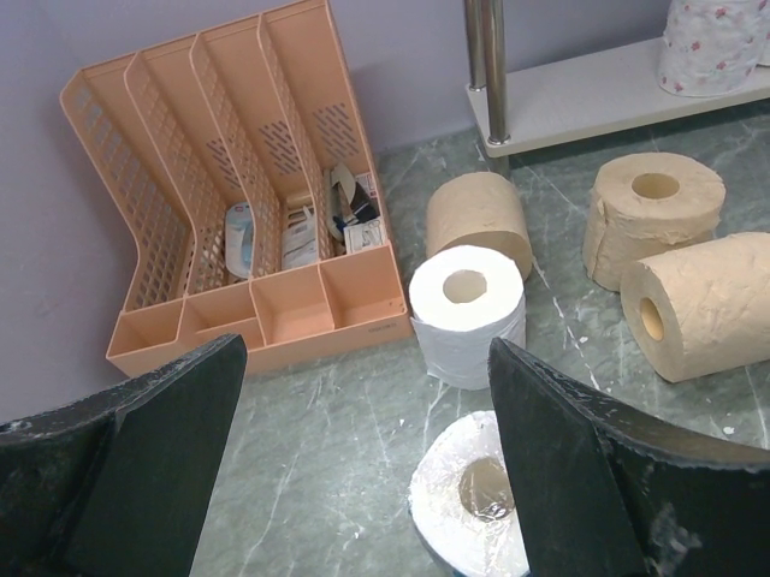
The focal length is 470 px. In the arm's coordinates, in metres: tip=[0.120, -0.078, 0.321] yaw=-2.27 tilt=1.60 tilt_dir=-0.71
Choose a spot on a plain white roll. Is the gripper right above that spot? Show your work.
Plain white roll: at (452, 480)
Going straight down, the gripper lands at: (458, 531)
Offset right in the picture ~ 0.000 m
Offset up in the picture ~ 0.033 m
Picture right, in the arm's axes = (cos(yaw), sin(yaw)) = (cos(-2.27), sin(-2.27)) = (-0.644, -0.765)
Picture up, in the arm's axes = (-sin(yaw), cos(yaw)) = (0.765, -0.644)
Move = offset right * picture right + offset up * picture up = 0.000 * (-0.644, -0.765) + 0.033 * (0.765, -0.644) = (0.025, -0.021) m
New position = tip + move = (0.120, -0.078) + (0.025, -0.021) = (0.145, -0.099) m
Length of the move = sqrt(0.025**2 + (-0.021)**2) = 0.033 m
Lined up (within 0.02 m)? 0.033 >= 0.02, so no
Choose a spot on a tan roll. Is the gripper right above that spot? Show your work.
Tan roll: at (656, 201)
Going straight down, the gripper lands at: (458, 531)
Offset right in the picture ~ 0.215 m
Offset up in the picture ~ 0.279 m
Picture right, in the arm's axes = (cos(yaw), sin(yaw)) = (cos(-2.27), sin(-2.27)) = (-0.644, -0.765)
Picture up, in the arm's axes = (-sin(yaw), cos(yaw)) = (0.765, -0.644)
Move = offset right * picture right + offset up * picture up = 0.215 * (-0.644, -0.765) + 0.279 * (0.765, -0.644) = (0.075, -0.344) m
New position = tip + move = (0.120, -0.078) + (0.075, -0.344) = (0.195, -0.422) m
Length of the move = sqrt(0.075**2 + (-0.344)**2) = 0.352 m
Lined up (within 0.02 m)? 0.352 >= 0.02, so no
